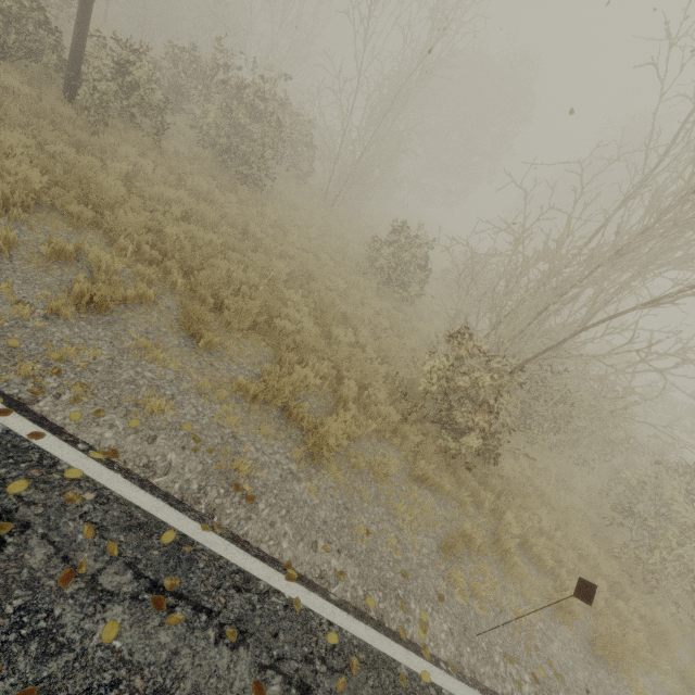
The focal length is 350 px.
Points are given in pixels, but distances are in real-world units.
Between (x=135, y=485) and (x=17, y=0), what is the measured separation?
12844mm

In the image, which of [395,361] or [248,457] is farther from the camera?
[395,361]

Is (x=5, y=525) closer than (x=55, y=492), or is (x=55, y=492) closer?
(x=5, y=525)

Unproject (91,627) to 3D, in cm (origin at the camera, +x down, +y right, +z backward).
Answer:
(223, -204, -277)

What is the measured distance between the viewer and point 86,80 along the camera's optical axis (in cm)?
905

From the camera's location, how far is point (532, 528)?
308 inches

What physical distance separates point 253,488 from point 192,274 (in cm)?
496

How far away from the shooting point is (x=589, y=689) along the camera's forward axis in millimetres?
5445

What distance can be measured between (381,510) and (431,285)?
564 inches

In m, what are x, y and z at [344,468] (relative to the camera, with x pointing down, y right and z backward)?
(2.04, -0.05, -5.84)

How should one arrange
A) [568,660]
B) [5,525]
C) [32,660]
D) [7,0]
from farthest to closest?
[7,0]
[568,660]
[5,525]
[32,660]

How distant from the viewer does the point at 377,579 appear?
471 centimetres

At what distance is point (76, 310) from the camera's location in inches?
200

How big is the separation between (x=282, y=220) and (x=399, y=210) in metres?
22.5

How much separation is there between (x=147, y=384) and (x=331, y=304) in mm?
5499

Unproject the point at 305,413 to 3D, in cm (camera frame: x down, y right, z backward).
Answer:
(119, -75, -627)

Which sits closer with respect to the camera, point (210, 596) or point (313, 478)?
point (210, 596)

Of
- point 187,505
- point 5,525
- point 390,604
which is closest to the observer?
point 5,525

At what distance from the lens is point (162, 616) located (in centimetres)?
306

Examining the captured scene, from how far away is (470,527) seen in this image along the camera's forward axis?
20.3ft

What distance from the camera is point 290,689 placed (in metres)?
3.20

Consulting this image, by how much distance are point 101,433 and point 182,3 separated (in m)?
26.7

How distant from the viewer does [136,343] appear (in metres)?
5.25
